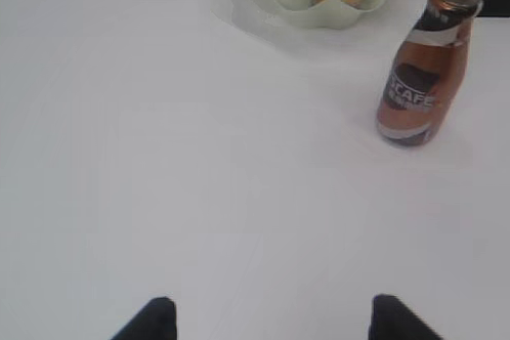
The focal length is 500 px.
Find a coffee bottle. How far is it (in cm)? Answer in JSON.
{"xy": [426, 66], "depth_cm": 37.5}
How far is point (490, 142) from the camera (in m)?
0.453
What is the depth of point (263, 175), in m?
0.421
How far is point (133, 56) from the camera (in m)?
0.496
